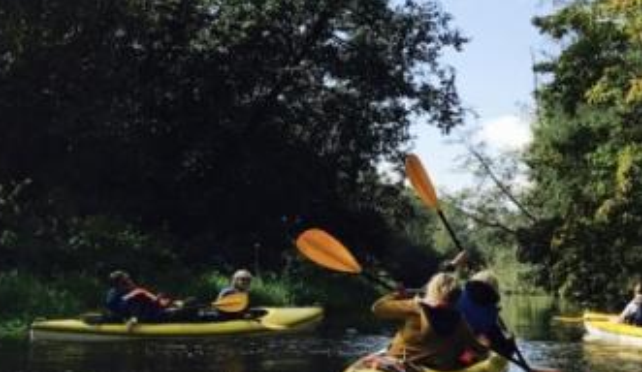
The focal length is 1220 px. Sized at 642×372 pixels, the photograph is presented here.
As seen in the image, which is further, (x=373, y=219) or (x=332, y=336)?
(x=373, y=219)

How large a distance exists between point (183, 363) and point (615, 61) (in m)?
15.9

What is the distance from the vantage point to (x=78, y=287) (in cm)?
2460

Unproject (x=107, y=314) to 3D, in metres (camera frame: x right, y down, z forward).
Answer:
(-3.12, 1.89, 18.72)

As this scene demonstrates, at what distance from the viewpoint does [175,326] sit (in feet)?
62.4

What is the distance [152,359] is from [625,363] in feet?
21.2

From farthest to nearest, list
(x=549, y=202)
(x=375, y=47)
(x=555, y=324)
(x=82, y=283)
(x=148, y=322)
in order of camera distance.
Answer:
(x=549, y=202)
(x=375, y=47)
(x=555, y=324)
(x=82, y=283)
(x=148, y=322)

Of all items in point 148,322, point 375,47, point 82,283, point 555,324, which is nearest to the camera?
point 148,322

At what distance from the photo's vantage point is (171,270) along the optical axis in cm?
3032

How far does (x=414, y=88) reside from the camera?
117 ft

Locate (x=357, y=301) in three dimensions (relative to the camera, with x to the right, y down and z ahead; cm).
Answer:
(103, 313, 3359)

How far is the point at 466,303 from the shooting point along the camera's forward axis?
14295mm

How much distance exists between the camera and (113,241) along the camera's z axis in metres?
29.5

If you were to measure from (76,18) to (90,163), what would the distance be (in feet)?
14.7

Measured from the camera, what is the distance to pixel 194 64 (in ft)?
110

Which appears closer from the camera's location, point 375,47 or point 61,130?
point 61,130

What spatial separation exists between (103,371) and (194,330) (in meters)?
4.67

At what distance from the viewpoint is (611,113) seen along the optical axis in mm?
36810

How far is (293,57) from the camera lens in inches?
1353

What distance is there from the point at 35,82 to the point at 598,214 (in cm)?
1277

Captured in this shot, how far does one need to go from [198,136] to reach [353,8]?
558 centimetres

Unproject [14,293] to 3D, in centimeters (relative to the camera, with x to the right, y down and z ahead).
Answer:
(-511, 179, 2146)

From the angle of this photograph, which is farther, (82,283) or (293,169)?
(293,169)
